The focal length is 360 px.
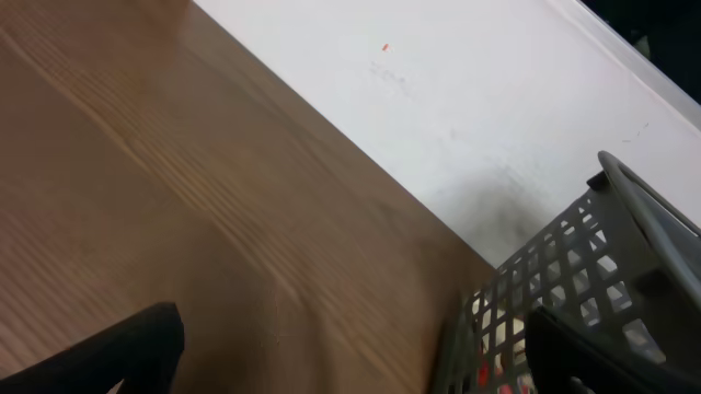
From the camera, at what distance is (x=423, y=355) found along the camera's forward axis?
42.6cm

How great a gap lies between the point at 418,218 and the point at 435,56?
267mm

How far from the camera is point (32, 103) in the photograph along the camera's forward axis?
34.6 centimetres

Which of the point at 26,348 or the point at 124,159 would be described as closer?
the point at 26,348

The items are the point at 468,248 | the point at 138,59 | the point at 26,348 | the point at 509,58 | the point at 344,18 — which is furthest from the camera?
the point at 468,248

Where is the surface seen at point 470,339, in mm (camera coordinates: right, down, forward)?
(133, 161, 400)

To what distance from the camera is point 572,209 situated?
15.05 inches

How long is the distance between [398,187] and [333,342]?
13.67 inches

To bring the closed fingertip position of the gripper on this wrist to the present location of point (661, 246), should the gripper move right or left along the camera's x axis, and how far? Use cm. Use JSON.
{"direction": "right", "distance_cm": 20.7}

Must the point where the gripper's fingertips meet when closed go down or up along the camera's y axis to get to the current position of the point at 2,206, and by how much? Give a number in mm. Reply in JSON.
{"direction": "up", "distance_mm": 27}

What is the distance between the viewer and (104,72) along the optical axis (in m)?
0.425

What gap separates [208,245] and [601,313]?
1.129ft

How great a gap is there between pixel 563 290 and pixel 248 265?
0.301 m

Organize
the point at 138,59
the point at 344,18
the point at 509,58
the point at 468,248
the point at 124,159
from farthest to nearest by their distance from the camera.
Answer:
1. the point at 468,248
2. the point at 344,18
3. the point at 509,58
4. the point at 138,59
5. the point at 124,159

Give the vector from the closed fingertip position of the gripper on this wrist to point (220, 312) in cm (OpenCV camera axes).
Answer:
(-11.9, 7.0, 22.6)

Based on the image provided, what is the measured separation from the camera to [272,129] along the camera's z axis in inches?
21.46

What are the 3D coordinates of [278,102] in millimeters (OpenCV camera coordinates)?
(-126, -163, 607)

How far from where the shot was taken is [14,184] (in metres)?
0.291

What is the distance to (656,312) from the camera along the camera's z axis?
21.5cm

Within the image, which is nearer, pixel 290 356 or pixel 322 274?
pixel 290 356

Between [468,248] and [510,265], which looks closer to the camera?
[510,265]

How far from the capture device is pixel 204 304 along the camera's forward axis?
0.317 m

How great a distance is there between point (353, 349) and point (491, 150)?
39.0cm

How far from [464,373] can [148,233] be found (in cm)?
34.1

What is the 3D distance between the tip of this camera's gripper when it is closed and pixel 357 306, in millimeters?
335

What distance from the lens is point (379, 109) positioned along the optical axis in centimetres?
62.4

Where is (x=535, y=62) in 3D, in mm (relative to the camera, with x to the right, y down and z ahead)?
(264, -196, 512)
